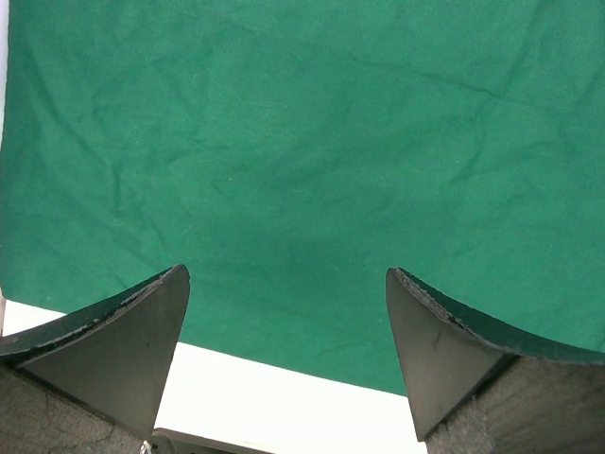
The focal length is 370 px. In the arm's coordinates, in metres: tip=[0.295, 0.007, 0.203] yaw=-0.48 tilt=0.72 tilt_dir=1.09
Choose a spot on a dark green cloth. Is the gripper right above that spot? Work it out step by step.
Dark green cloth: pixel (290, 148)
Going straight down, the gripper lands at: (297, 215)
Gap right in the picture ≈ -0.006 m
Gap up in the picture ≈ 0.059 m
Picture right, in the arm's axes = (cos(yaw), sin(yaw)) = (cos(-0.48), sin(-0.48)) = (0.887, -0.462)
Picture up, in the arm's axes = (-sin(yaw), cos(yaw)) = (0.462, 0.887)
Move = gap right × picture right + gap up × picture up = -0.006 × (0.887, -0.462) + 0.059 × (0.462, 0.887) = (0.022, 0.055) m
Goal = tip + move = (0.295, 0.007) + (0.022, 0.055) = (0.317, 0.062) m
Length of the move = √(0.022² + 0.055²) = 0.059 m
Lined up (within 0.02 m)? 0.059 ≥ 0.02, so no
